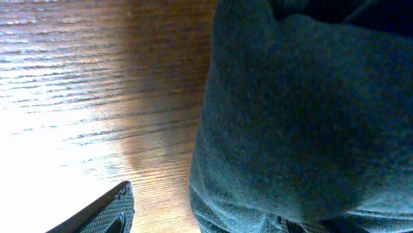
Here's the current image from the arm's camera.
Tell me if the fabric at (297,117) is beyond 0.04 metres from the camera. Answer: Yes.
